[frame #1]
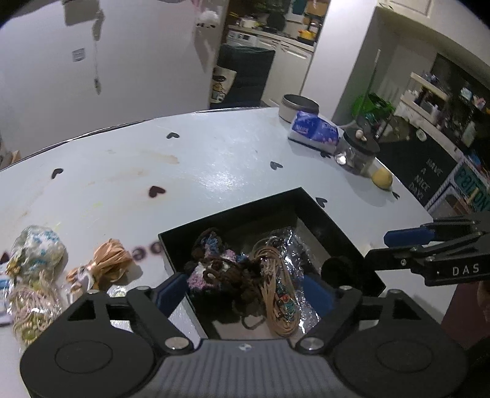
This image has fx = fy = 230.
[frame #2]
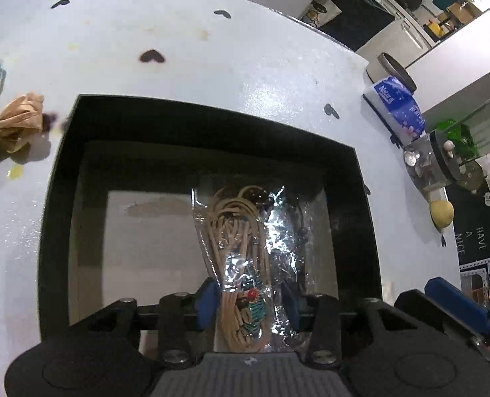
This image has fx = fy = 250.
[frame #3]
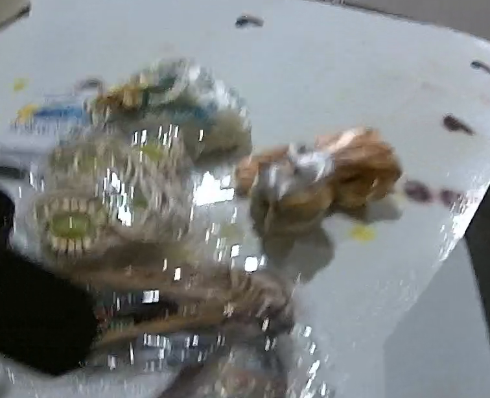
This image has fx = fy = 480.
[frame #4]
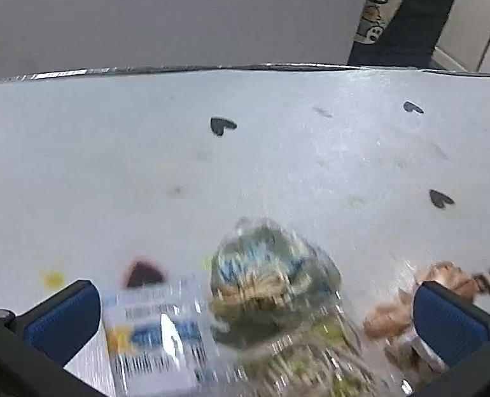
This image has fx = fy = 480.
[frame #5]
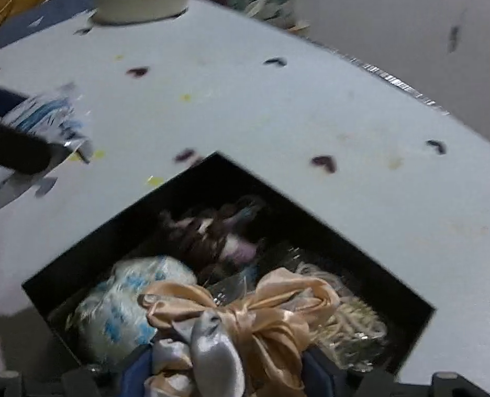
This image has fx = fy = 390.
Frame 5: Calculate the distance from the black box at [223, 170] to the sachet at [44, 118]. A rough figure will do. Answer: I get 147 mm.
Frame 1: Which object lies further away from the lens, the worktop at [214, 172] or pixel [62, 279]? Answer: The worktop at [214, 172] sits farther back.
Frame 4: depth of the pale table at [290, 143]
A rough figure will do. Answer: About 458 mm.
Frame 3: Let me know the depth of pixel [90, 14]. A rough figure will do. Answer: Maybe 471 mm.
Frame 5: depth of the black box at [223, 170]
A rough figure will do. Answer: Looks like 295 mm.
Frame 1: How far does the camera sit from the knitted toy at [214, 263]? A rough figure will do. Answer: Roughly 225 mm from the viewpoint.
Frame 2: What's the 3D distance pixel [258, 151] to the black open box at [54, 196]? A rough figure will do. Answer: Around 135 mm.
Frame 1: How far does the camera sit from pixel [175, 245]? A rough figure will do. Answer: I'd say 230 mm.
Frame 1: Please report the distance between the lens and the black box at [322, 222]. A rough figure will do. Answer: 286 mm or so.
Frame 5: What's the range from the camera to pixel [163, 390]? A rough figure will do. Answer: Roughly 110 mm from the viewpoint.
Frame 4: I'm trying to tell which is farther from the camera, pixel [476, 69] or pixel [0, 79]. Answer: Pixel [476, 69] is further away.
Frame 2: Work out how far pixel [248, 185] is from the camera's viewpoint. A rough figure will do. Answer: Somewhere near 196 mm.
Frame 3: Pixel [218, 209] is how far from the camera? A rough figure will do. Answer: Maybe 262 mm.
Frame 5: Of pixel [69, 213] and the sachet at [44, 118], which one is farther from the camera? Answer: Pixel [69, 213], I'd say.
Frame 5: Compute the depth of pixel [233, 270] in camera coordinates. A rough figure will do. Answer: Somewhere near 251 mm.
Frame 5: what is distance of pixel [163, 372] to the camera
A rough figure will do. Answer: 116 mm or so.
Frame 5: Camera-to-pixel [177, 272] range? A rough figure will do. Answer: Estimated at 223 mm.
